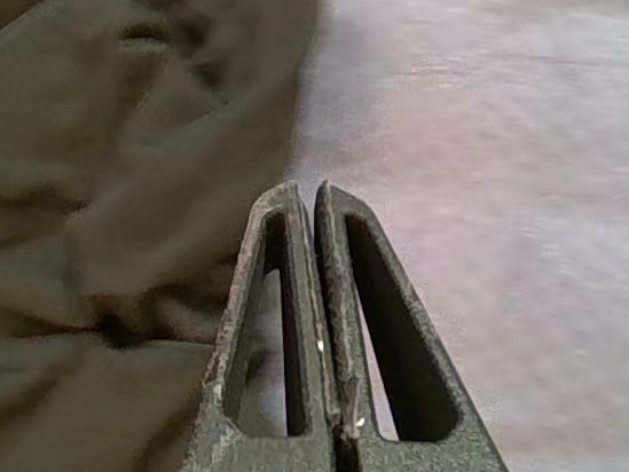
> Need depth of the folded-over sleeve @ column 28, row 257 from the camera.
A: 80.2 cm
B: 22.1 cm
C: 42.1 cm
B
> Looking at this photo, what's the depth of the point at column 411, row 25?
A: 2.6 cm
B: 5.4 cm
C: 11.3 cm
D: 23.5 cm
D
> Please estimate how far the folded-over sleeve @ column 28, row 257 lies from the point at column 174, row 38.
A: 8.3 cm
B: 26.9 cm
C: 15.0 cm
A
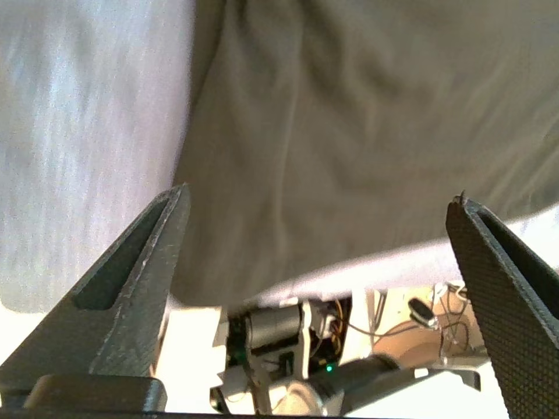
> Need depth of the point at column 32, row 180 from the camera.
A: 9.3 cm
B: 18.3 cm
C: 35.8 cm
B
> Looking at this photo, what's the depth of the garment @ column 358, row 128?
A: 35.0 cm
B: 53.0 cm
C: 15.2 cm
D: 23.1 cm
D
> Please estimate how far the garment @ column 358, row 128 lies from the point at column 371, row 187.
A: 9.0 cm
B: 2.1 cm
C: 4.4 cm
D: 1.0 cm
C
